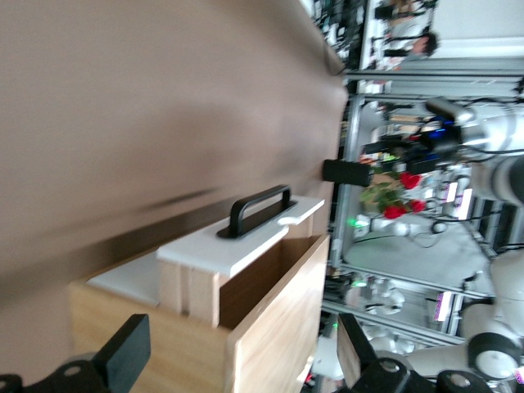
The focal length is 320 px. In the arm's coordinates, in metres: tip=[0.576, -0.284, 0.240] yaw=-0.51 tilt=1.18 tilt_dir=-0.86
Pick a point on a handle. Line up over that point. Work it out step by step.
Handle: pixel (241, 225)
Spot straight below the gripper: left of the image
Error right in the image: about 0.166 m
Error up in the image: about -0.045 m
Image right, in the arm's axes = (cos(yaw), sin(yaw)) = (cos(-0.51), sin(-0.51)) = (0.873, -0.488)
Image up, in the arm's axes = (-sin(yaw), cos(yaw)) = (0.488, 0.873)
Move = error right * image right + error up * image up = 0.166 * (0.873, -0.488) + (-0.045) * (0.488, 0.873) = (0.123, -0.120) m
New position = tip + move = (0.576, -0.284) + (0.123, -0.120) = (0.699, -0.404) m
Length of the move = sqrt(0.123^2 + (-0.120)^2) = 0.172 m
Already lined up (within 0.02 m)? 0.172 >= 0.02, so no
